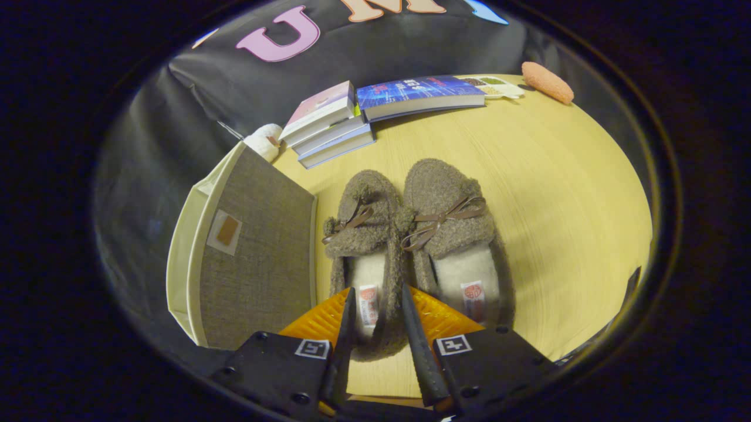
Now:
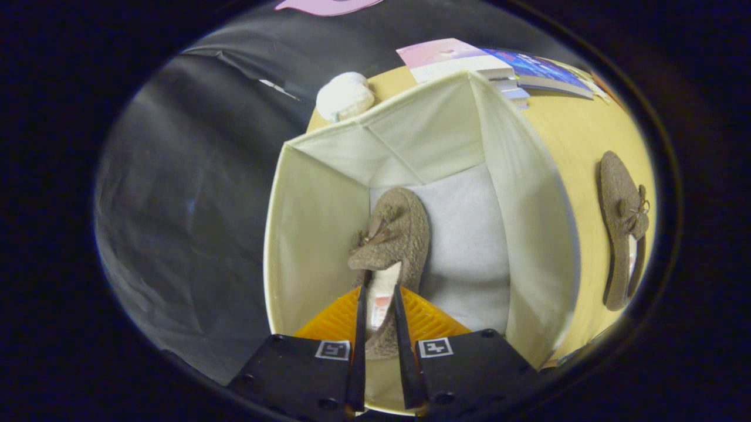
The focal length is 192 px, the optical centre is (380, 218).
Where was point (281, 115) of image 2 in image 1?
hidden
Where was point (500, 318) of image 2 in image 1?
hidden
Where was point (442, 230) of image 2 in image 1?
hidden
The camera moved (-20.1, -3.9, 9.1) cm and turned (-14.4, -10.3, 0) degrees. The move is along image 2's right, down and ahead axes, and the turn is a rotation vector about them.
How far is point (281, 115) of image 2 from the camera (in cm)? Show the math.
In image 1: hidden, so can't triangulate
Depth: about 52.8 cm
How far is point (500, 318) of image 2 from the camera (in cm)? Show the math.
In image 1: hidden, so can't triangulate
Depth: about 17.0 cm
